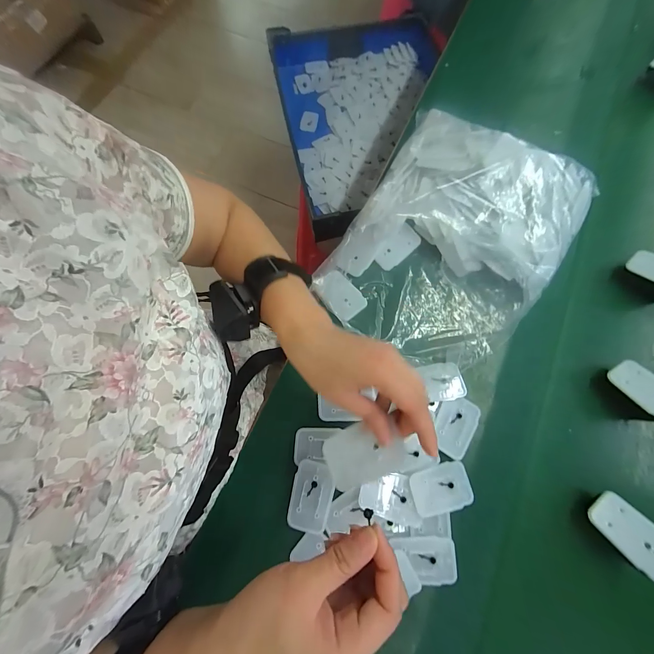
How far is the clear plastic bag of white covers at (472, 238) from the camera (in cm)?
38.4
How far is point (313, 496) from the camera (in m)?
0.322
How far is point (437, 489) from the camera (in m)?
0.314
